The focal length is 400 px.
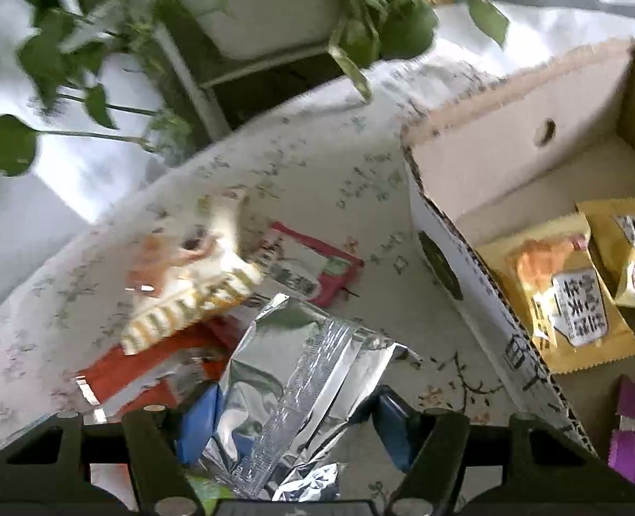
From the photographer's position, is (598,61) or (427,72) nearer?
(598,61)

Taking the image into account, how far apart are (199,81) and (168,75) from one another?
4.4 centimetres

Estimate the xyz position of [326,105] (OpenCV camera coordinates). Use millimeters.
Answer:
(9, -135, 336)

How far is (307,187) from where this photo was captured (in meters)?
0.282

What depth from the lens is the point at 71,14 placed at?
197 millimetres

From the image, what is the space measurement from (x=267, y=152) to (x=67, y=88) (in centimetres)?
21.2

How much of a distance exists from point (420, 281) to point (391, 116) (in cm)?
15.5

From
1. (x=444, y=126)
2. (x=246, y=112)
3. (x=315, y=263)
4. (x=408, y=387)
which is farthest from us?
(x=246, y=112)

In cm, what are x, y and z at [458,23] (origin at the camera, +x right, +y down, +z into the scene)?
(14.2, -23.6, 33.3)

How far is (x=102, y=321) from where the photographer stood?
0.264 m

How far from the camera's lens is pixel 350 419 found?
120 millimetres

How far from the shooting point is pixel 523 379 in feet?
0.465

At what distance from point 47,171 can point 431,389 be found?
32.3 centimetres

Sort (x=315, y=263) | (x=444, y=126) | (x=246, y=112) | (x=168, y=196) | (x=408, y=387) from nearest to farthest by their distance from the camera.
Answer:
(x=444, y=126), (x=408, y=387), (x=315, y=263), (x=168, y=196), (x=246, y=112)

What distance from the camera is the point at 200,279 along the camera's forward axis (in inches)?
7.28

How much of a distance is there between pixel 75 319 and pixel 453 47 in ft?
1.396

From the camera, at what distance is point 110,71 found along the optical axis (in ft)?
1.277

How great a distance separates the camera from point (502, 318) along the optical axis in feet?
0.460

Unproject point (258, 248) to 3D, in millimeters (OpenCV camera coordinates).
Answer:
(-37, -6, 251)

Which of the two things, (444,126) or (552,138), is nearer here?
(444,126)

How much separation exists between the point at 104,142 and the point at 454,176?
1.129 feet

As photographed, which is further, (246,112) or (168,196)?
(246,112)

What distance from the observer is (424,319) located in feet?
0.674
